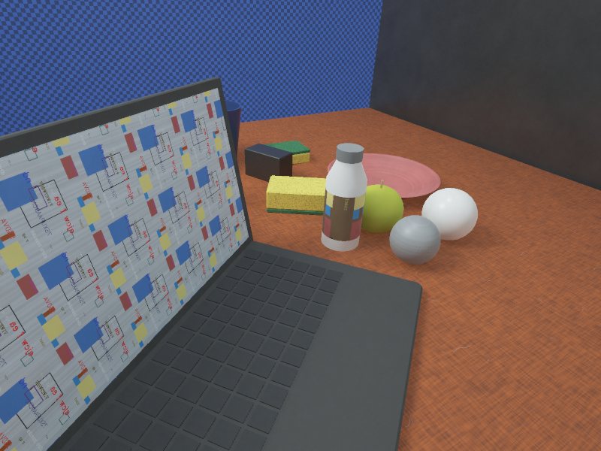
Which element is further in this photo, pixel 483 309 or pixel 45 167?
pixel 483 309

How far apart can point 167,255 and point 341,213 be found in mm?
201

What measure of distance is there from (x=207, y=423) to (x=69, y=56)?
269.7 cm

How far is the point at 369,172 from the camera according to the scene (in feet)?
2.18

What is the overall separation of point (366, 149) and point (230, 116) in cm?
29.8

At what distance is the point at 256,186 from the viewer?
1.995ft

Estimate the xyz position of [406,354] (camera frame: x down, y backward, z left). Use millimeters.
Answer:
(107, -312, -88)

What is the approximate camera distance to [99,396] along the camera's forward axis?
26.1 centimetres

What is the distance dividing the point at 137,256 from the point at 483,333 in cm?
31.2

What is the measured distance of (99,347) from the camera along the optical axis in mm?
258

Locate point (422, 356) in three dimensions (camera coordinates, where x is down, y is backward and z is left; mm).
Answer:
(114, -326, -106)

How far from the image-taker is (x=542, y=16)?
67.2 centimetres

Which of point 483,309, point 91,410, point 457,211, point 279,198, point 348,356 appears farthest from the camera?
point 279,198

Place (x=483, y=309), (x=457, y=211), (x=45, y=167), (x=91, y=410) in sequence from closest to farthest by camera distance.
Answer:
(x=45, y=167), (x=91, y=410), (x=483, y=309), (x=457, y=211)

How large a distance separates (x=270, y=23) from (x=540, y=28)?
2.29 metres

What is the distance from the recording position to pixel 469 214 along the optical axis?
0.45 m

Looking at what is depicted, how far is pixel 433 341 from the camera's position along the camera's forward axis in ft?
1.12

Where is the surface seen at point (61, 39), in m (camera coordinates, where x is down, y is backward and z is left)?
(-1.104, -2.231, 1.416)

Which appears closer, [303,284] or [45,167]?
[45,167]

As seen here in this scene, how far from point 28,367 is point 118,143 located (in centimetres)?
14.8

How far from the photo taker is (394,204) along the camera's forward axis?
46.3cm

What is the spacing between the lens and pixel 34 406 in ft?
0.72

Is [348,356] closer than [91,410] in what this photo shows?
No
